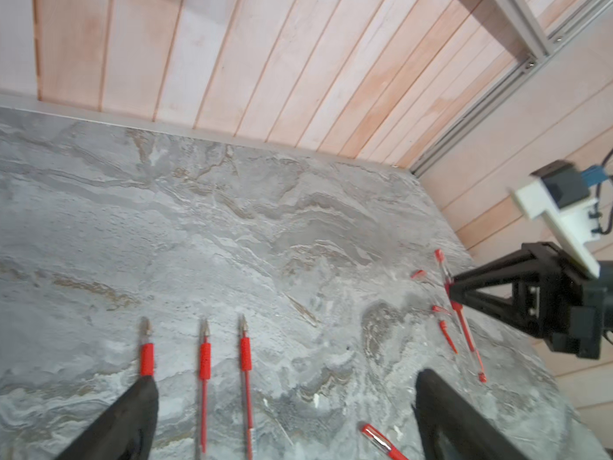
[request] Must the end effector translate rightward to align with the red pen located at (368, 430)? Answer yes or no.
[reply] yes
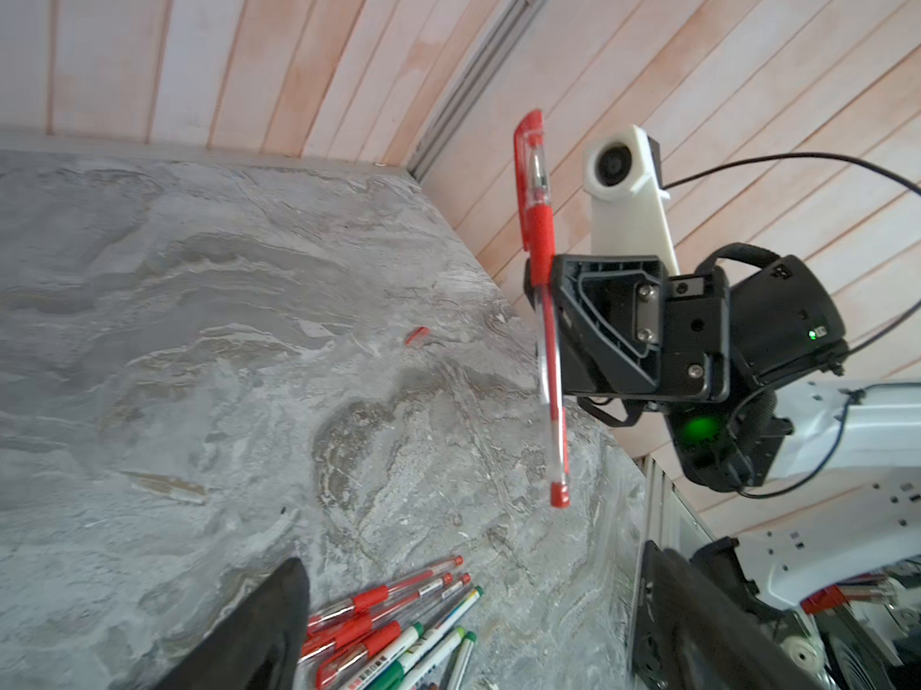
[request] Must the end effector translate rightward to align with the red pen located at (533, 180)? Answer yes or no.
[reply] yes
